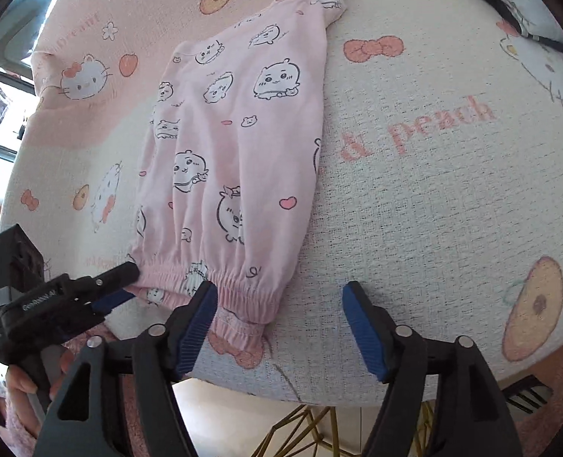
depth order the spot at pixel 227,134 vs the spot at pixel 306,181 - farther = spot at pixel 227,134
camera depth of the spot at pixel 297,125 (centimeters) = 14
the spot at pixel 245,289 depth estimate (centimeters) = 14
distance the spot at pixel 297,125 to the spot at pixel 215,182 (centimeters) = 7
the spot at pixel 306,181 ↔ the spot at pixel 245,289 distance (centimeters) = 7
